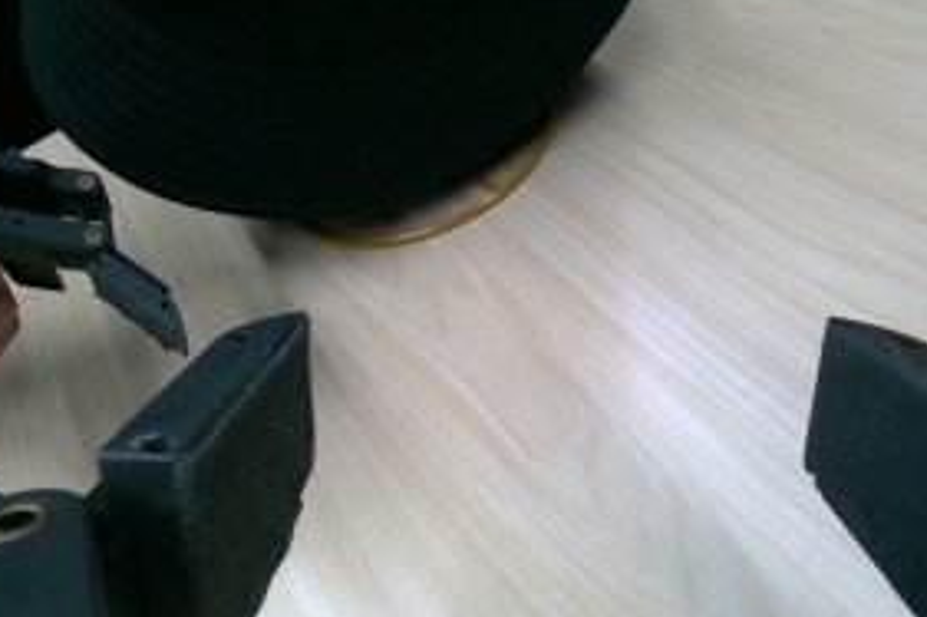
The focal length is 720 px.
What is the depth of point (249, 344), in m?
0.09
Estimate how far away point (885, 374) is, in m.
0.08
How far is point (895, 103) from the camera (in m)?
0.31
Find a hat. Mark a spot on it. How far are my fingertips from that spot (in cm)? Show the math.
Where the fingertips would meet: at (547, 345), depth: about 11.2 cm
Hat: at (295, 64), depth: about 28.1 cm
Ahead = object depth - fingertip depth = 28.1 - 11.2 = 16.9 cm
Right of the fingertips: about -8.5 cm
Down from the fingertips: about -10.0 cm
Straight-line distance = sqrt(ahead^2 + right^2 + down^2) = sqrt(16.9^2 + (-8.5)^2 + (-10.0)^2) = 21.4 cm
